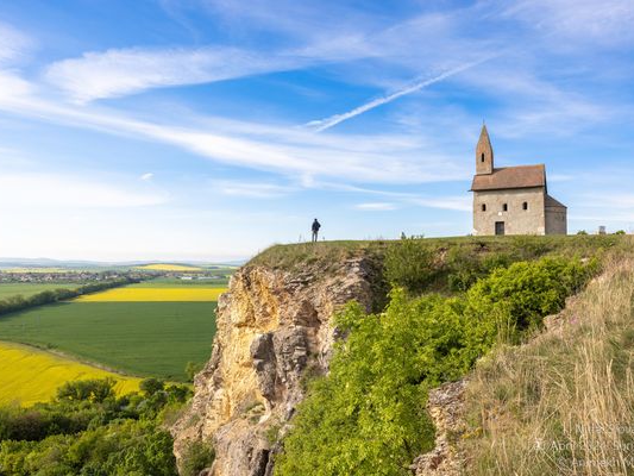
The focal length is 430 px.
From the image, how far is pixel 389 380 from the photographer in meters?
9.11

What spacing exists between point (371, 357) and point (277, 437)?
8.82 m

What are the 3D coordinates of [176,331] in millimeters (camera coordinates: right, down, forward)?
(-24884, 16568, 74400)

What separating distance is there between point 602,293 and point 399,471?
6.51 meters

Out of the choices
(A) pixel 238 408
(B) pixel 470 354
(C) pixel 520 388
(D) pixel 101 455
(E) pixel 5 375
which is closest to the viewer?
(C) pixel 520 388

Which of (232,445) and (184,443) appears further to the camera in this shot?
(184,443)

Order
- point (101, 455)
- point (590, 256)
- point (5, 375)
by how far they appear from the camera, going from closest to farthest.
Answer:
point (590, 256), point (101, 455), point (5, 375)

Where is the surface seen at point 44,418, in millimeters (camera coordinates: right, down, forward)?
(-26263, 17388, 40047)

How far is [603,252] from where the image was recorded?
1827 cm

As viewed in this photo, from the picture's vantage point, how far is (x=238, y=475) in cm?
1728

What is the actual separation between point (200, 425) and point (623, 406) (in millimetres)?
27443

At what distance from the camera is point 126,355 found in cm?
5898

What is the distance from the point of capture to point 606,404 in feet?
17.2

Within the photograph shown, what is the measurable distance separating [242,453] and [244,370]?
7413 mm

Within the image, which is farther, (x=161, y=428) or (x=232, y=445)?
(x=161, y=428)

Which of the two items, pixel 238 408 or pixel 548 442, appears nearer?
pixel 548 442

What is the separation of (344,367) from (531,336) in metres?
4.89

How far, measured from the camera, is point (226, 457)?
1905cm

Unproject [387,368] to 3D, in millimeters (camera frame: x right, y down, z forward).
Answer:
(1567, 2928, 9600)

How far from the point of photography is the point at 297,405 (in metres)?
16.3

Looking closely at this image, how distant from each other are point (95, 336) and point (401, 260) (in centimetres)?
6336

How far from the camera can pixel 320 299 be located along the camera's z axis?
21.1 meters

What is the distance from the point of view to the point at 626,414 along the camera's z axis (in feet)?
16.6
